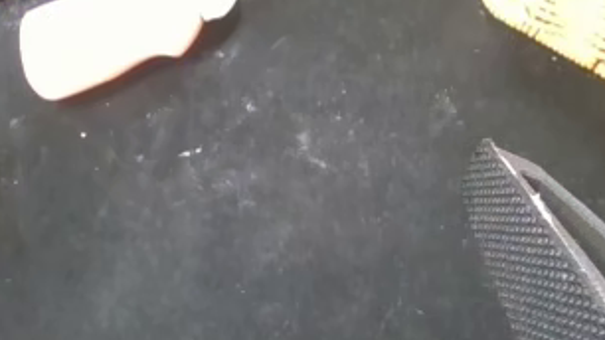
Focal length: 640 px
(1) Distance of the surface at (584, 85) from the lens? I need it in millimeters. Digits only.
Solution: 289
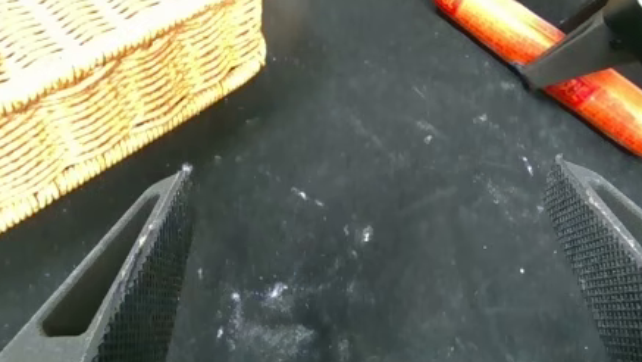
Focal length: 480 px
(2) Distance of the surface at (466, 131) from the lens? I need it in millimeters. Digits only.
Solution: 259
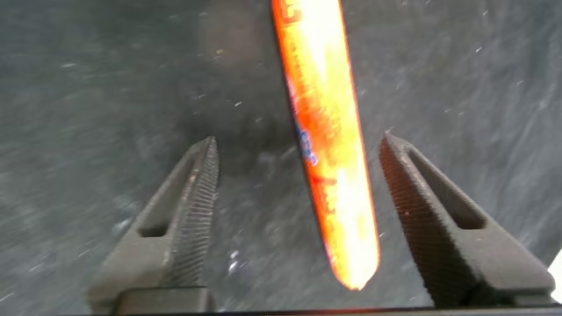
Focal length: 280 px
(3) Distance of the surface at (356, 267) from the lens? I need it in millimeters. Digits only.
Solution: 151
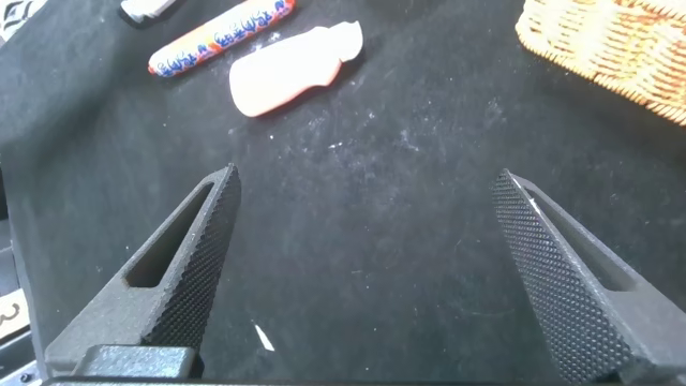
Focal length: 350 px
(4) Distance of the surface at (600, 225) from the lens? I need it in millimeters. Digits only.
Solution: 189
